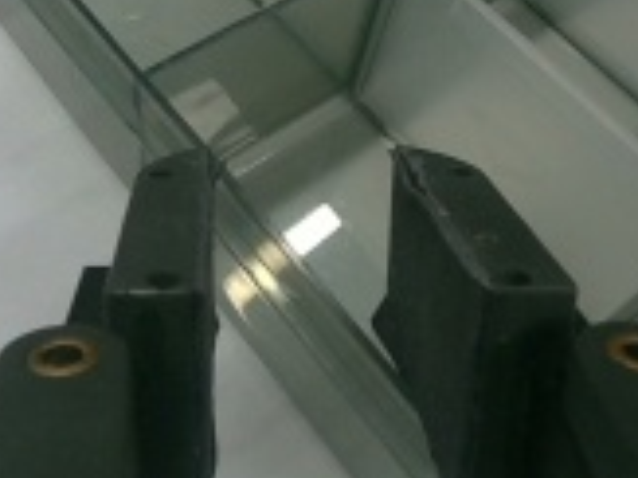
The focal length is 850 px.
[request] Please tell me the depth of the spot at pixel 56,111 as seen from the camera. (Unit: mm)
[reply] Looks like 152 millimeters.
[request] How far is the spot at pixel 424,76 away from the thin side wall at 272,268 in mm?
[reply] I get 60 millimeters.
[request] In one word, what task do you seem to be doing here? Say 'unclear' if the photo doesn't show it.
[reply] Unclear
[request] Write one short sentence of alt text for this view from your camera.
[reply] Two dark gripper fingers are open above the edge of a clear-sided container on a pale surface.
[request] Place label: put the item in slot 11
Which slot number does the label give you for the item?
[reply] The label says slot 11.
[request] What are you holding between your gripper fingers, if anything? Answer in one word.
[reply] Nothing
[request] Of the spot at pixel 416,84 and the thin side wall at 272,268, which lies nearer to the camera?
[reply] It looks like the thin side wall at 272,268 is nearer.
